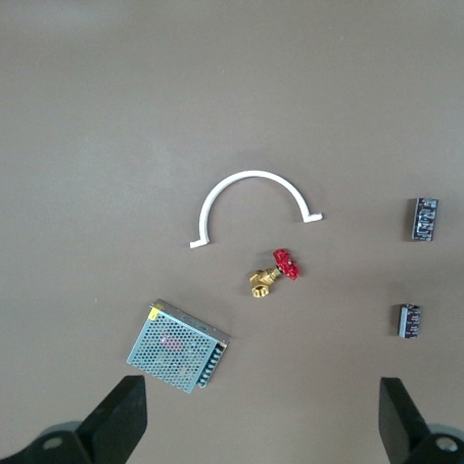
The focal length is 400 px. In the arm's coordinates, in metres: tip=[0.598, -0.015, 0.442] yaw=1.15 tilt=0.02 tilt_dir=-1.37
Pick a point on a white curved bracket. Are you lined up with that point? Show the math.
White curved bracket: at (228, 181)
Spot straight below the gripper: (286, 264)
Error right in the picture ≈ -0.081 m
Error up in the picture ≈ 0.120 m
Picture right, in the arm's axes = (cos(yaw), sin(yaw)) = (cos(1.15), sin(1.15)) = (0.408, 0.913)
Picture up, in the arm's axes = (-sin(yaw), cos(yaw)) = (-0.913, 0.408)
Move = error right · picture right + error up · picture up = -0.081 · (0.408, 0.913) + 0.120 · (-0.913, 0.408) = (-0.143, -0.025) m
Goal = tip + move = (0.598, -0.015) + (-0.143, -0.025) = (0.455, -0.040) m
Length of the move = √((-0.143)² + (-0.025)²) = 0.145 m
Lined up (within 0.02 m)? 0.145 ≥ 0.02, so no
